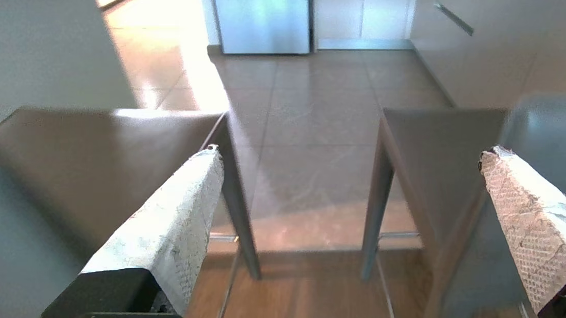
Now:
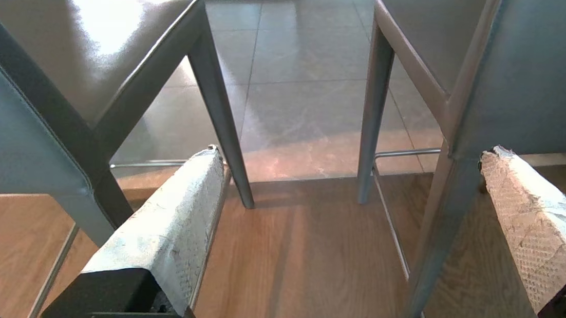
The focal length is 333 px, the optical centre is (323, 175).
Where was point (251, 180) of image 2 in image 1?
[259, 249]
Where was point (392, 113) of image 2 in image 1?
[397, 182]
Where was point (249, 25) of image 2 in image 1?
[265, 84]
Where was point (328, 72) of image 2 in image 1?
[338, 136]
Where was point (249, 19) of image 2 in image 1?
[265, 77]
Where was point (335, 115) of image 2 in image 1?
[343, 183]
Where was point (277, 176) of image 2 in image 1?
[284, 246]
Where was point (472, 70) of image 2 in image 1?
[459, 256]
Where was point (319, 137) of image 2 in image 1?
[327, 205]
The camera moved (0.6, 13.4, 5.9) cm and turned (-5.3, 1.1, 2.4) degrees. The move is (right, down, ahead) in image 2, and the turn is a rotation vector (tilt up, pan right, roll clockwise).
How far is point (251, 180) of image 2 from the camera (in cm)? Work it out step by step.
In image 1: (259, 249)
Lens distortion: small
Corrected for the turn = (259, 249) rotated by (5.3, -1.1, -2.4) degrees = (256, 220)
Parallax in y = 220 - 180 = 40 px
Pixels from centre = 220 - 175 = 45 px
Depth = (focal length * move down - pixels from centre * move ahead) / parallax = (333 * 13.4 - 45 * 5.9) / 40 = (4462.2 - 265.5) / 40 = 4196.7 / 40 = 104.9 cm
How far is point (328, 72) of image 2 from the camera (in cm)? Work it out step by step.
In image 1: (338, 136)
Lens distortion: small
Corrected for the turn = (338, 136) rotated by (5.3, -1.1, -2.4) degrees = (329, 104)
Parallax in y = 104 - 72 = 32 px
Pixels from centre = 104 - 175 = -71 px
Depth = (focal length * move down - pixels from centre * move ahead) / parallax = (333 * 13.4 - (-71) * 5.9) / 32 = (4462.2 - (-418.9)) / 32 = 4881.1 / 32 = 152.5 cm
